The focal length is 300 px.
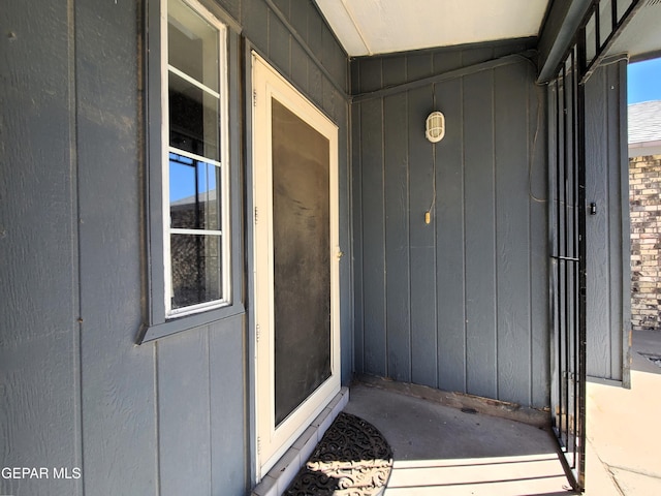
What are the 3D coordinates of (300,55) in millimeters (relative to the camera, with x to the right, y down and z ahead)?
(-194, -1228, 1930)

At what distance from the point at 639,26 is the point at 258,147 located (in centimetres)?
258

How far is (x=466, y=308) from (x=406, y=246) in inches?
26.3

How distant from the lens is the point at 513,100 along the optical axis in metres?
2.23

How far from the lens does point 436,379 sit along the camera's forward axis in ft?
8.07

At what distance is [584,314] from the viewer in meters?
1.53

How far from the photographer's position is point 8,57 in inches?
27.3

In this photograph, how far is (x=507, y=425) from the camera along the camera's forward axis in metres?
2.15

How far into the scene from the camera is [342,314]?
2543 mm

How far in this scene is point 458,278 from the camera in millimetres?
2383

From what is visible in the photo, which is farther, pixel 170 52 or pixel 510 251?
pixel 510 251

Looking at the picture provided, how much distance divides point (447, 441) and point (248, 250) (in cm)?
178

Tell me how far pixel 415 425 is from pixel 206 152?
2.18m

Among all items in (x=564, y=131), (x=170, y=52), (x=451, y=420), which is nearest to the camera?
(x=170, y=52)

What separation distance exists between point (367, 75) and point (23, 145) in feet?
8.35

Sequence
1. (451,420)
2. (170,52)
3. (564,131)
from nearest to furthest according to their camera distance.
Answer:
(170,52)
(564,131)
(451,420)

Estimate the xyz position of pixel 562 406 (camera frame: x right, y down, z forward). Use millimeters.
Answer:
(1607, 1099, 2098)

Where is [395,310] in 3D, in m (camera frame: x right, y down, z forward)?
(0.55, 0.53, 2.58)

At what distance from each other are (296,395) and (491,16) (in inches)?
109

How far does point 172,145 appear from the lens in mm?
1109

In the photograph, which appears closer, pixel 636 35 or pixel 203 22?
pixel 203 22

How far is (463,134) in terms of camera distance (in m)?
2.35

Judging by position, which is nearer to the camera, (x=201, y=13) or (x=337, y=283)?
(x=201, y=13)
